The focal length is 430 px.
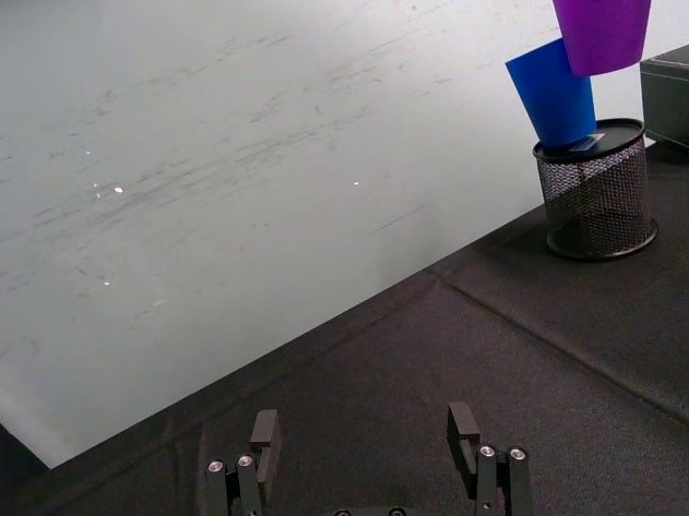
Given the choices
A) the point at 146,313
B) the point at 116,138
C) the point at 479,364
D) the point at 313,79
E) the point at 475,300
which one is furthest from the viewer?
the point at 146,313

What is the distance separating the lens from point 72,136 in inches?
22.16

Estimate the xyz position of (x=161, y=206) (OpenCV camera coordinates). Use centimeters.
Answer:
(-26.6, -7.5, 62.3)

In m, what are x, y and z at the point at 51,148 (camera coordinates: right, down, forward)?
(-0.385, -0.144, 0.560)

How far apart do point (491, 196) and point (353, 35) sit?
1.217ft

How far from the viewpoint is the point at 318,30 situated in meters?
0.605

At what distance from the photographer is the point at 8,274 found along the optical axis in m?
0.593

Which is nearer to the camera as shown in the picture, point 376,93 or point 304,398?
point 304,398

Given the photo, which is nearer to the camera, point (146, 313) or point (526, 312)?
point (526, 312)

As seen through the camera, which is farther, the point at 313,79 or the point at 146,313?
the point at 146,313

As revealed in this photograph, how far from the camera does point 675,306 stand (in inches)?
11.66

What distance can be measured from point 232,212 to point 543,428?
1.712ft

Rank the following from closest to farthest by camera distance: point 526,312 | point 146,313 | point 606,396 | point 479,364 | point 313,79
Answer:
point 606,396
point 479,364
point 526,312
point 313,79
point 146,313

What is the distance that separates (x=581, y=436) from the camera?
0.793ft

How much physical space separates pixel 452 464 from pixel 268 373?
0.205 metres

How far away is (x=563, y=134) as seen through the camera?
1.166ft

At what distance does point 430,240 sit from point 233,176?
36.0 centimetres

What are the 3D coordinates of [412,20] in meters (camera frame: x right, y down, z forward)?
(0.102, -0.358, 0.638)

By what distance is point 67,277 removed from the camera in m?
0.617

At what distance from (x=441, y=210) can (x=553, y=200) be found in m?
0.382

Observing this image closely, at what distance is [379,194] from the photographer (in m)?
0.715

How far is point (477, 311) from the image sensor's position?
37.2 cm

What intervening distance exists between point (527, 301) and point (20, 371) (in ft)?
2.330
